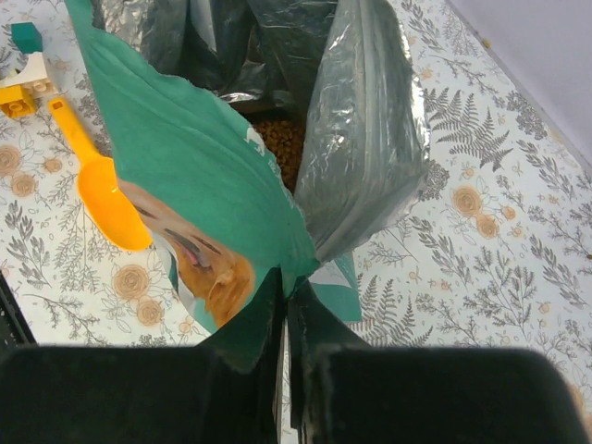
Depth to the spot at 180,329, please. In cm, please. 44.0
Checking: how far is the spot at 124,378 from the spot at 48,228? In cm, please. 50.0
Estimate the camera's range to the spot at 235,223. In cm, please. 13.7
What depth does the camera see the spot at 124,378 at? In cm, please. 3.2
What is the distance between the camera and the spot at 48,228? In cm, please. 45.2
I want the one farther from the camera, the spot at 252,255 or the spot at 398,129. spot at 252,255
Find the distance between the spot at 252,255 and the spot at 235,223. In cm, please. 1.4
Camera-to-spot at 336,127 range? In cm, please. 12.4
